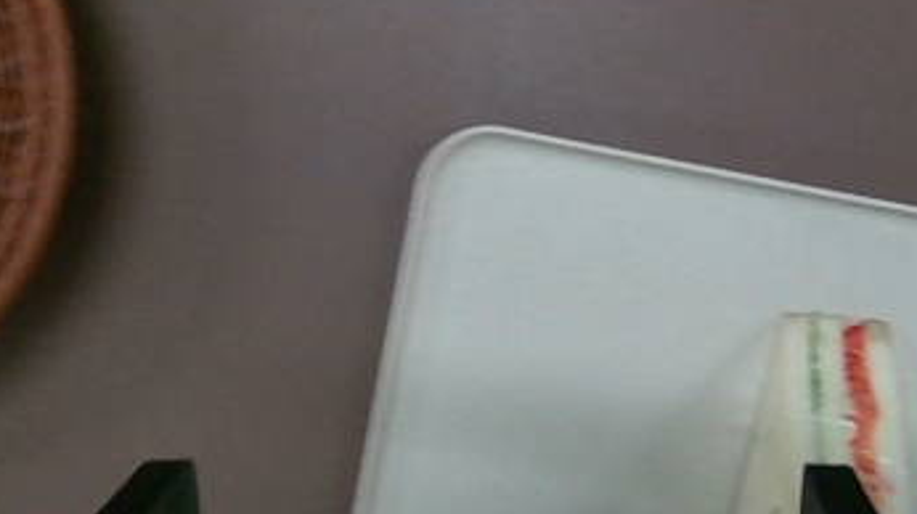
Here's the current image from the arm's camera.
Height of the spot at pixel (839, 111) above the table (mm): 0
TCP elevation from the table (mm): 321
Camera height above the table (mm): 485
